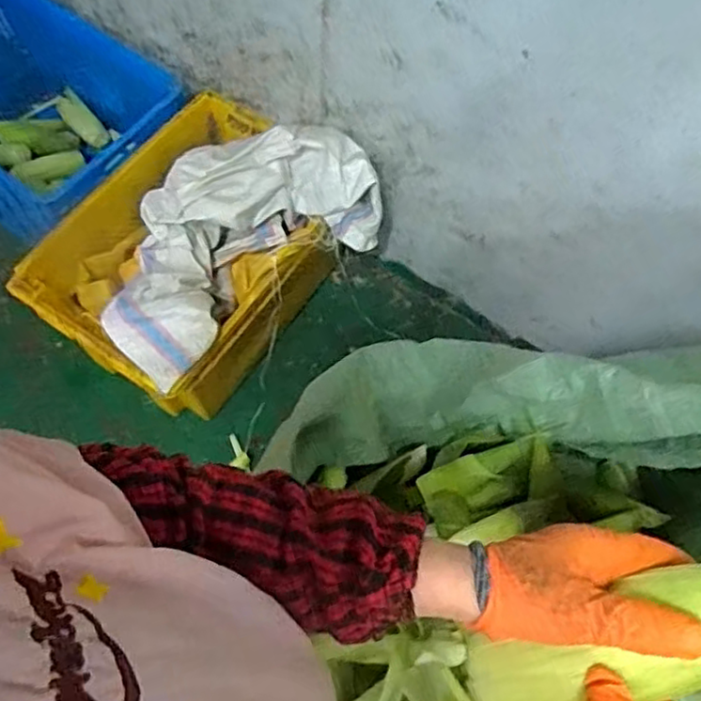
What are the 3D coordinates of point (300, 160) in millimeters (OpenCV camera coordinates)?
(-98, -371, 1289)

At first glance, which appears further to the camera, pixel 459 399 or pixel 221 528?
pixel 459 399

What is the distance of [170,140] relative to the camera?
1.42m

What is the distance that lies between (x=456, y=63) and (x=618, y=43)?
0.829 feet

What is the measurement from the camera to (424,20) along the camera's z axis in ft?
3.24

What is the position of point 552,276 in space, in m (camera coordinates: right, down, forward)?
(0.396, -0.145, 1.300)

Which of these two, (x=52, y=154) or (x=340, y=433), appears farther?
(x=52, y=154)

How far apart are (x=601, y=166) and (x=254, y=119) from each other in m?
0.80

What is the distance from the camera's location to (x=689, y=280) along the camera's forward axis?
1086 mm

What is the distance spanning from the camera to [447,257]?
1.43 m

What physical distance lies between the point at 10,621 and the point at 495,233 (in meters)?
1.19

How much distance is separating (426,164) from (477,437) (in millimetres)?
612

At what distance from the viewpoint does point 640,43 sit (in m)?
0.84

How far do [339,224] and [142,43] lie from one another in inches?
28.12

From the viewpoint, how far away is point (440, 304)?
1587 mm

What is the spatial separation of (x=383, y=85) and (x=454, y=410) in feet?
2.06

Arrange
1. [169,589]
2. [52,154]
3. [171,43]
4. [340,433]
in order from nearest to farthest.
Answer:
[169,589] → [340,433] → [171,43] → [52,154]

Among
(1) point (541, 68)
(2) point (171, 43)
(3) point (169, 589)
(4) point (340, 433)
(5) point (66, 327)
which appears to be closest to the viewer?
(3) point (169, 589)

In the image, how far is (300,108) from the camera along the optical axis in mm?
1380

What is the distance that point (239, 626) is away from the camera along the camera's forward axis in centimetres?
32.0

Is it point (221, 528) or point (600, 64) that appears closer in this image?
point (221, 528)

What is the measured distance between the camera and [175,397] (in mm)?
1222

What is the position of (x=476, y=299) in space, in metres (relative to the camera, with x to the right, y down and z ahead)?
(0.278, -0.113, 1.456)
